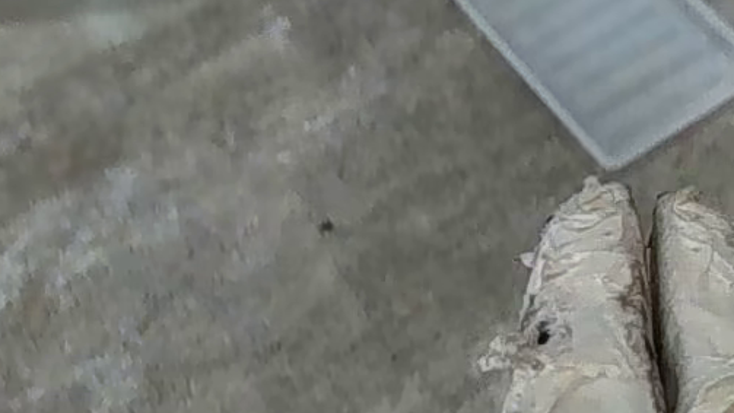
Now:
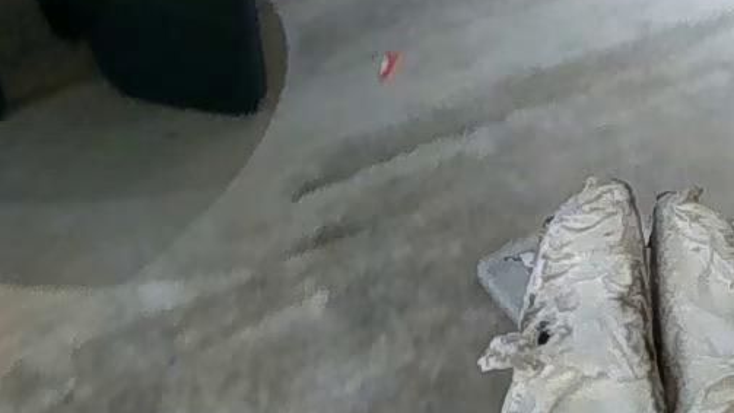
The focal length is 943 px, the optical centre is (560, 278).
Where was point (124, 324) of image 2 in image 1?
[73, 62]
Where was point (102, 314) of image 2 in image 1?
[48, 51]
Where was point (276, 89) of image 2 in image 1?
out of view
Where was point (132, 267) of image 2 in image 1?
out of view
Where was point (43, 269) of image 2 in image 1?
out of view
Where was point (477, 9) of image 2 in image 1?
out of view
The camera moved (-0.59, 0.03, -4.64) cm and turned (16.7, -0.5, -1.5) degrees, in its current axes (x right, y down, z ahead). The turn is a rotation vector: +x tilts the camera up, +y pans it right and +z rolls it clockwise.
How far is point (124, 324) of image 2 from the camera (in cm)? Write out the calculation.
In image 1: (73, 62)
Lens distortion: small
Corrected for the turn = (73, 62) rotated by (-16.7, 0.5, 1.5) degrees = (97, 329)
Shift in x = 97 - 124 = -27 px
Pixels from centre = 97 - 560 = -463 px
Depth = (focal length * move right - pixels from centre * move ahead) / shift = (943 * (-0.59) - (-463) * (-4.64)) / (-27) = (-556.37 - 2148.32) / (-27) = -2704.69 / (-27) = 100.2 cm
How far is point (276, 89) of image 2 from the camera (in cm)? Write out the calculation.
In image 1: out of view, so can't triangulate
Depth by eye ~ 127.1 cm
